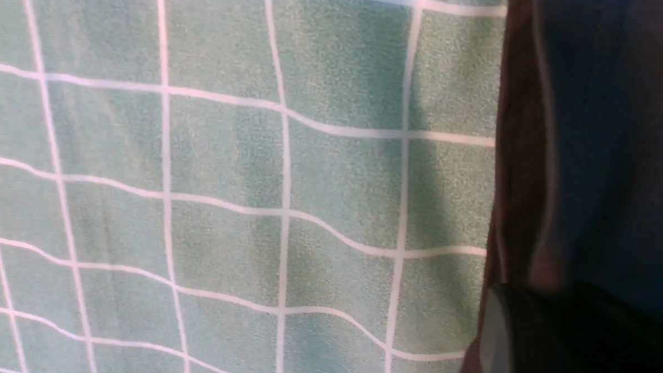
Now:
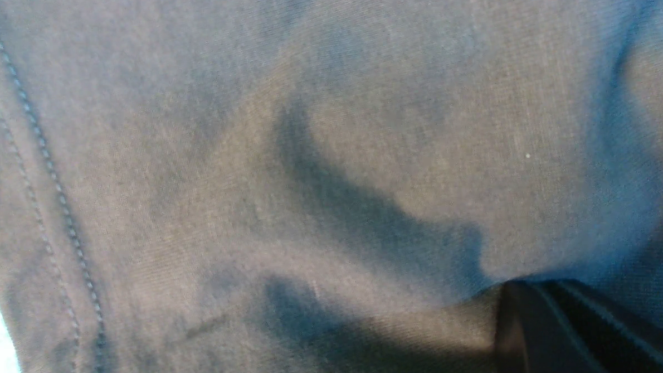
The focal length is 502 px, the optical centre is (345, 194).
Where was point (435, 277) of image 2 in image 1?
out of view
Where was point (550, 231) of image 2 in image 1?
out of view
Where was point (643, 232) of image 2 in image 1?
out of view
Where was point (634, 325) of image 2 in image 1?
on the gripper
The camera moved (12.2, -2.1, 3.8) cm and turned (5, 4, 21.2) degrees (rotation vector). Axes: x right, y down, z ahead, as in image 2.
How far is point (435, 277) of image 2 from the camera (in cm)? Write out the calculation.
Same point in image 1: out of view, so can't triangulate
Depth ≈ 10.8 cm
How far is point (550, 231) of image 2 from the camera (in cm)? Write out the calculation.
Same point in image 1: out of view, so can't triangulate
Depth ≈ 10.2 cm
